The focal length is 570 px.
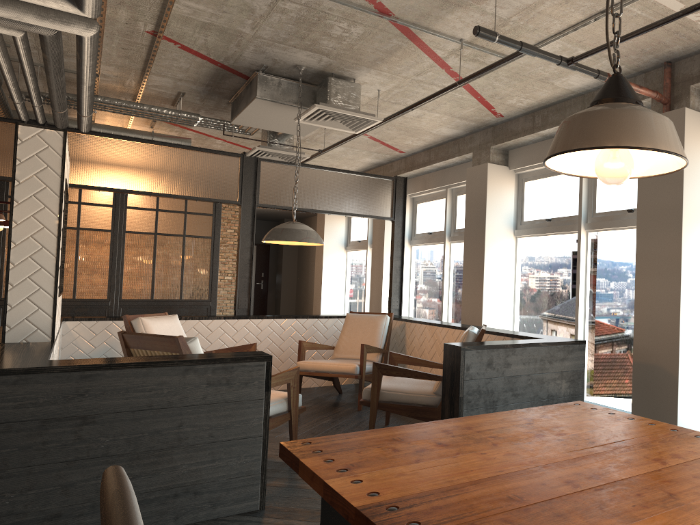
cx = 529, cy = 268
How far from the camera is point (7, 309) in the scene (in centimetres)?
330

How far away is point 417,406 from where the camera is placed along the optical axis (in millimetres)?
4339

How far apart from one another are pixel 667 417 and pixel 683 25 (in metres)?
2.88

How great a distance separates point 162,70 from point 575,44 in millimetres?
3775

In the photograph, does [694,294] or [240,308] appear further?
[240,308]

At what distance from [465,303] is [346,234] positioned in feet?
17.7

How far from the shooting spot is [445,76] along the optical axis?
5.08 metres

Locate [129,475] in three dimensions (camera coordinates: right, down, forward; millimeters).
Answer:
(-1899, 983, 2698)

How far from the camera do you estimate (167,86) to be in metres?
5.59

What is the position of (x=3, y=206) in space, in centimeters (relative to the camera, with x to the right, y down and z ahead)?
(-582, -69, 628)

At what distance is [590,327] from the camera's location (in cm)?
587

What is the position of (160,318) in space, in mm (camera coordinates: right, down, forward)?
(-3243, 444, 4986)

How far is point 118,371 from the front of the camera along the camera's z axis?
268 cm

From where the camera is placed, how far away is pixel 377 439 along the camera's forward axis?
1.65 m

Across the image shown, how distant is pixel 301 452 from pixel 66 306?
7022 mm

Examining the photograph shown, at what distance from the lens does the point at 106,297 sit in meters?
6.86

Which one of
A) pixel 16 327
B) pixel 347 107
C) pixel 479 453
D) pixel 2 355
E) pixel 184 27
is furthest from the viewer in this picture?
pixel 347 107

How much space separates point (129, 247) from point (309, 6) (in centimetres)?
490

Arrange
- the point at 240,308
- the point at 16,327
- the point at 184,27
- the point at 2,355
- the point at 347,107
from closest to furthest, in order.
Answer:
the point at 2,355, the point at 16,327, the point at 184,27, the point at 347,107, the point at 240,308

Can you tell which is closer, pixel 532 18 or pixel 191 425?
pixel 191 425

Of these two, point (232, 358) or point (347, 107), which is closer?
point (232, 358)

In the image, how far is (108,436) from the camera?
8.70 ft

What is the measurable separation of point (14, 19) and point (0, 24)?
173 mm
